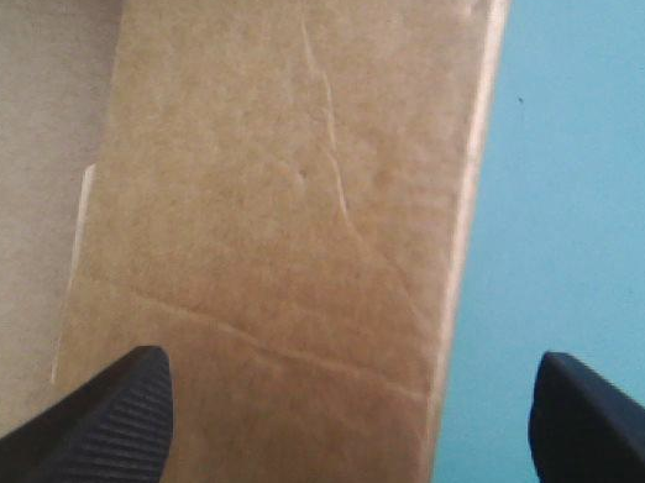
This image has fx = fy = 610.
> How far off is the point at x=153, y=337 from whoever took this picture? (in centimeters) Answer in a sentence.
The camera is separated from the point at x=153, y=337 by 14.4 cm.
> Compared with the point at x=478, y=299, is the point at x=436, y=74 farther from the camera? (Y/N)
N.
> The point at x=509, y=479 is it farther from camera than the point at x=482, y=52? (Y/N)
Y.
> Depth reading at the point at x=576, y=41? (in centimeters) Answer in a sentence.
The point at x=576, y=41 lies at roughly 21.6 cm from the camera.
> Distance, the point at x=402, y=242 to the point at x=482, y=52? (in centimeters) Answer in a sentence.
Taking depth into account, the point at x=402, y=242 and the point at x=482, y=52 are 3.5 cm apart.
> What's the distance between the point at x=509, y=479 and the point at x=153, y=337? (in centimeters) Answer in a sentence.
The segment joining the point at x=509, y=479 and the point at x=153, y=337 has a length of 14.5 cm.
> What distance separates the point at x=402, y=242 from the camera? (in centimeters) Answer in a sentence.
In camera coordinates, the point at x=402, y=242 has a depth of 10.9 cm.
